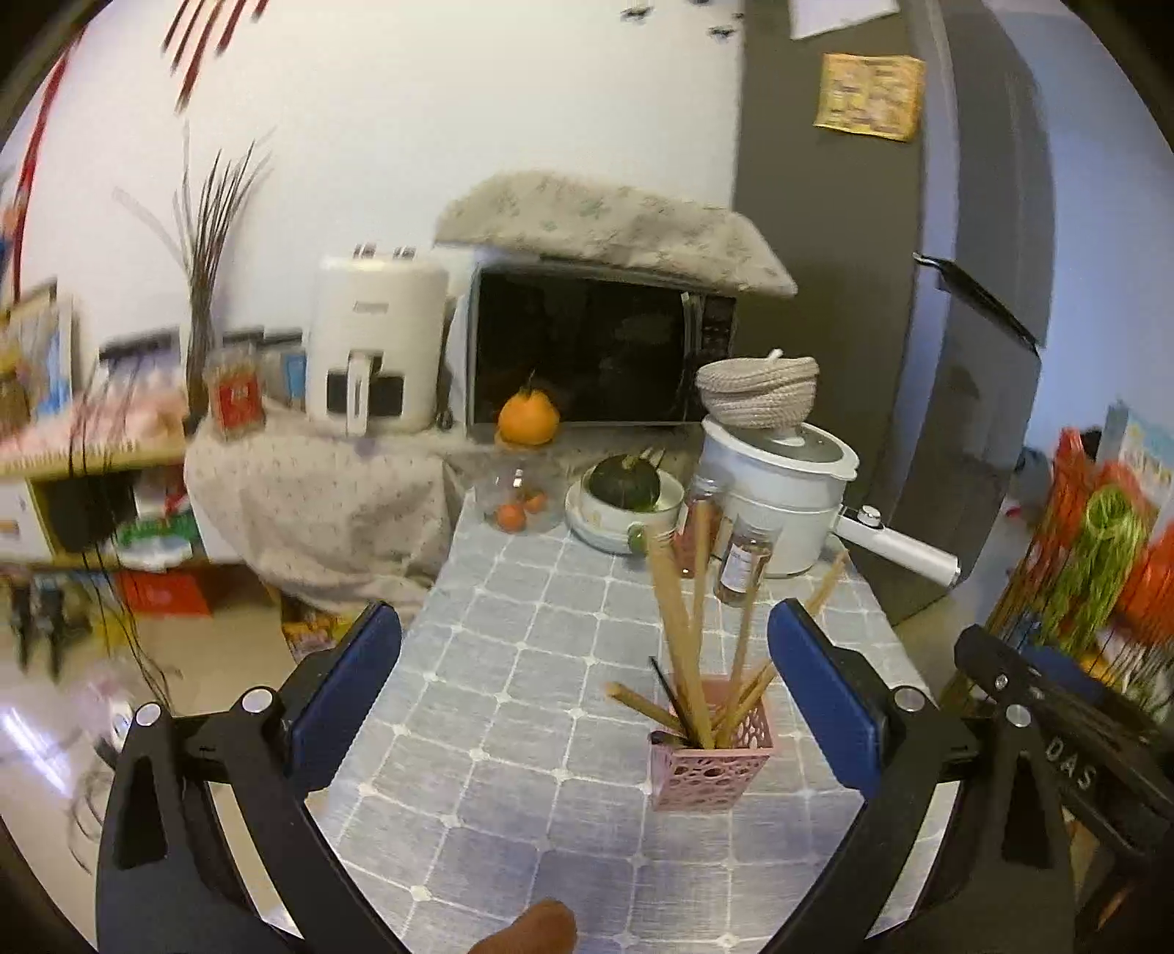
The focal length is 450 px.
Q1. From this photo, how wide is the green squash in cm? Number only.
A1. 10.3

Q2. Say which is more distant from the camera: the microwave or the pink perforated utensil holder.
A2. microwave

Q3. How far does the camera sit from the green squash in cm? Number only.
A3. 63.6

